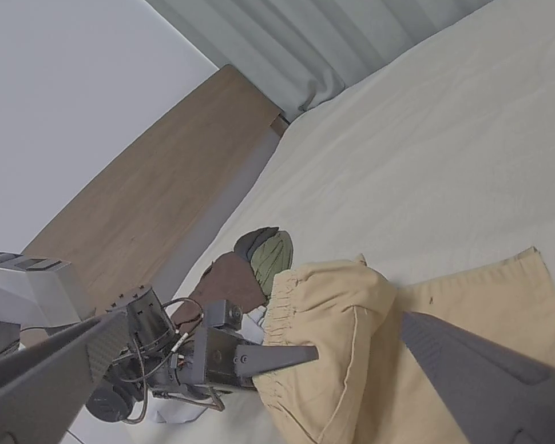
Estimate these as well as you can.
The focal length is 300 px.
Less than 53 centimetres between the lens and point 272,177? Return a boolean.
False
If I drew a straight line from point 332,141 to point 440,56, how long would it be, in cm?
43.4 centimetres.
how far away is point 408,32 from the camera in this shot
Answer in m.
0.958 metres.
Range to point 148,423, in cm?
56.8 centimetres.
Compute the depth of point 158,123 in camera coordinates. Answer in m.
1.138 metres.
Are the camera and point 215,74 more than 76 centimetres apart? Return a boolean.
True
